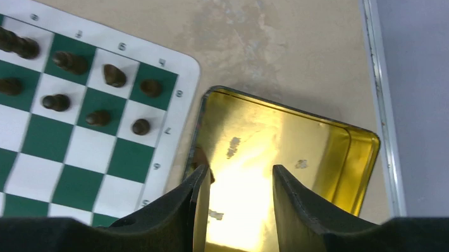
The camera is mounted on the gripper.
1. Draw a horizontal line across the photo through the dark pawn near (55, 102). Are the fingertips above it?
No.
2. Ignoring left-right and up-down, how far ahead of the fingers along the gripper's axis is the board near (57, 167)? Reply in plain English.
Depth-wise, along the approach, the board near (57, 167) lies in front of the fingers by 5.6 cm.
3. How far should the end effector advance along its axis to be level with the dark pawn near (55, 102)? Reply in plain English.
To be level with the dark pawn near (55, 102), the gripper must still advance 8.9 cm.
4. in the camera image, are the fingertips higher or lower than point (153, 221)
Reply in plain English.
In the camera image, the fingertips appear higher than point (153, 221).
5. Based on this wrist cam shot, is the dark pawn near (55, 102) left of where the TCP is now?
Yes.
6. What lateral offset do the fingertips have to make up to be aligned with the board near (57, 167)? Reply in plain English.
For the fingers to line up with the board near (57, 167), the hand should shift 17.0 cm left.
